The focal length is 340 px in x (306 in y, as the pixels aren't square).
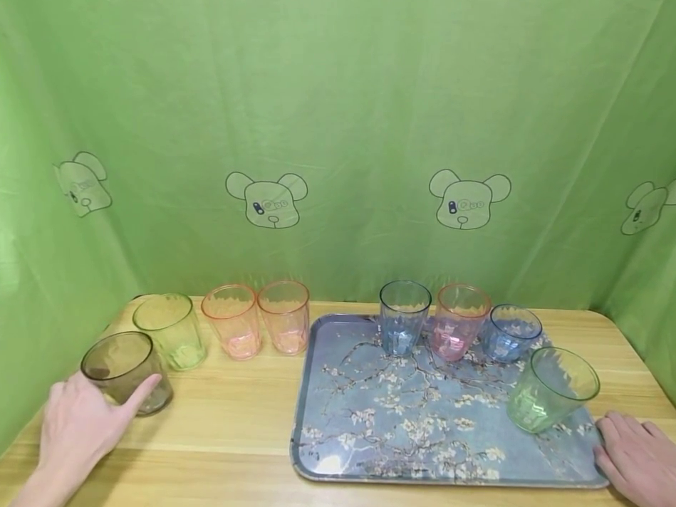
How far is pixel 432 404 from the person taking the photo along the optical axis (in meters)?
0.534

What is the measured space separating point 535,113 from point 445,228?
0.733 ft

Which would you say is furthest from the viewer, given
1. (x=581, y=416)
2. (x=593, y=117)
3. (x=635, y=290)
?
(x=635, y=290)

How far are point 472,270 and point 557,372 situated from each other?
229 millimetres

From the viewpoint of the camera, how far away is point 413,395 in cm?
54.9

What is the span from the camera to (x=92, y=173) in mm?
569

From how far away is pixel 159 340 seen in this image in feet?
1.786

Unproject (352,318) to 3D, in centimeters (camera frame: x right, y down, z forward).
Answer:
(2.9, 14.5, 68.7)

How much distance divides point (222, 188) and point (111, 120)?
0.548 ft

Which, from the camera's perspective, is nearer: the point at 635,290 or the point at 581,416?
the point at 581,416

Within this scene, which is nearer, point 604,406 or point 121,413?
point 121,413

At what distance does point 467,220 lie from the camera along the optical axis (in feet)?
1.813

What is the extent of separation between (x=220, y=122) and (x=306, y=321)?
1.189 feet

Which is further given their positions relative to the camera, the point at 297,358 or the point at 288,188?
the point at 297,358

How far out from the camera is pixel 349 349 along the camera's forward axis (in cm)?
63.0

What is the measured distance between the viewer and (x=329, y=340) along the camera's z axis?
0.646 metres

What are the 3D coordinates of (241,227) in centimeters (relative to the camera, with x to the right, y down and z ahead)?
(-16.2, -4.8, 59.6)

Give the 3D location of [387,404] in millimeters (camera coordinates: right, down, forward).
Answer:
(79, 264, 539)

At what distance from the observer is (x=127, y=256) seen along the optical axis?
2.205ft

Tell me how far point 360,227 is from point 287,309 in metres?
0.204

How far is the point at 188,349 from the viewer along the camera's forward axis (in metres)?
0.578

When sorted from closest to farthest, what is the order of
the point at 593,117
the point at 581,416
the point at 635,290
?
the point at 593,117
the point at 581,416
the point at 635,290

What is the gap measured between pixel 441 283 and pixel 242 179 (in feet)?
1.390
